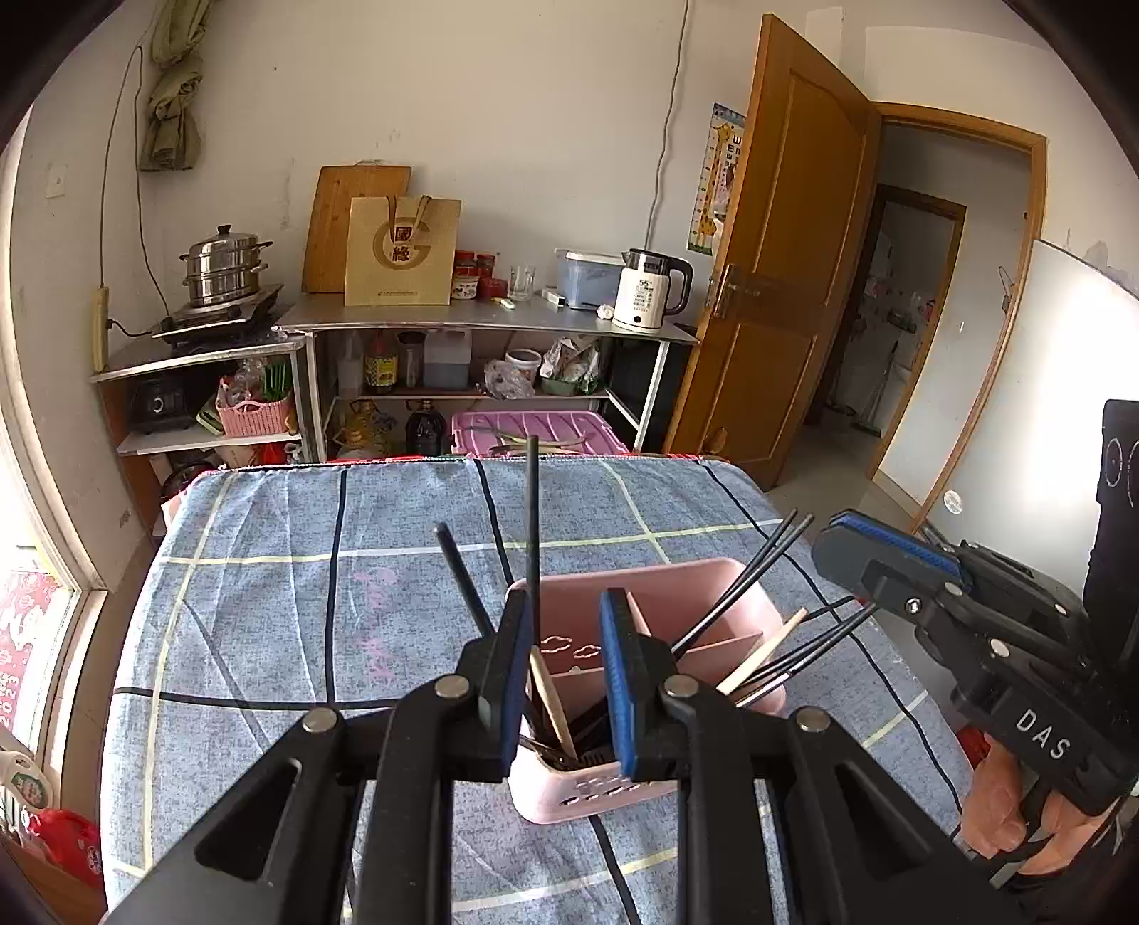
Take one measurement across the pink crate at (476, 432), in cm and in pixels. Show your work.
True size ≈ 53.3 cm
Edge pixels: (453, 434), (613, 432)
Apparent size = √((613 − 453)² + (434 − 432)²) = 160 px
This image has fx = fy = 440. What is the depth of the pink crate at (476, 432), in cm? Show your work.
Distance = focal length × true size / apparent size = 440 × 53.3 / 160 = 146.6 cm
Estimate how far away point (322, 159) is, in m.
0.938
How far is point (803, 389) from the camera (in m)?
1.661
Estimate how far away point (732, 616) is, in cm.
25.1
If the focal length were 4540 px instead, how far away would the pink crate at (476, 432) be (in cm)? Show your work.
Distance = focal length × true size / apparent size = 4540 × 53.3 / 160 = 1512.4 cm
